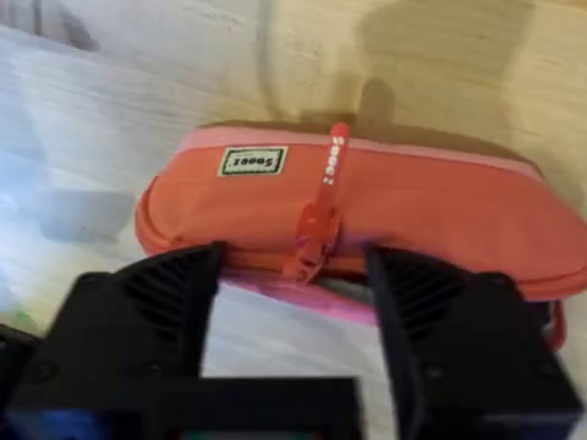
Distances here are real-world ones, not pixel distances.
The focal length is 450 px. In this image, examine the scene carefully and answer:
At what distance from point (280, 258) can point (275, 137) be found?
0.07 metres

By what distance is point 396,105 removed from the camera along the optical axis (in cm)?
25.0

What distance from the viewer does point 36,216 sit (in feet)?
1.16

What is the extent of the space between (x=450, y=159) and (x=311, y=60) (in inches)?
3.66

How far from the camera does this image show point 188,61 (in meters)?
0.26

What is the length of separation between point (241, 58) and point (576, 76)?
0.18m

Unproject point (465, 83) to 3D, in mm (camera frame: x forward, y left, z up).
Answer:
(237, -91, 72)

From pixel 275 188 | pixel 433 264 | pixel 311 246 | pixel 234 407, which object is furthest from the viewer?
pixel 275 188

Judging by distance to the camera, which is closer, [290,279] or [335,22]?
[290,279]

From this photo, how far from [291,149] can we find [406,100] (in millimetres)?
70

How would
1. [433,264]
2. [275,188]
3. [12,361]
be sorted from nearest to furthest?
1. [433,264]
2. [275,188]
3. [12,361]

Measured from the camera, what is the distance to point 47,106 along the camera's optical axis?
299 millimetres

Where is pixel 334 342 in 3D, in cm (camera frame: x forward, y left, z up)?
(35.4, -3.2, -9.7)

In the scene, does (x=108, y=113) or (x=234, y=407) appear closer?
(x=234, y=407)

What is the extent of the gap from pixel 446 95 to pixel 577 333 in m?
0.19

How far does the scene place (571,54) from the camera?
8.66 inches

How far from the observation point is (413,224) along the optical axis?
215mm

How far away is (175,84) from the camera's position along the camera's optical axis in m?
0.27

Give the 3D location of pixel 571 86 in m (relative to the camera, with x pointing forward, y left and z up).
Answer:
(0.227, -0.141, 0.068)

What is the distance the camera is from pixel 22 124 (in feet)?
1.02

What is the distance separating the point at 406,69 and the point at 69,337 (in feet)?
0.67

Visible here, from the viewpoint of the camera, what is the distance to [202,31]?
0.25 meters

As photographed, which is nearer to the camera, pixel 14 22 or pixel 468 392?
pixel 468 392
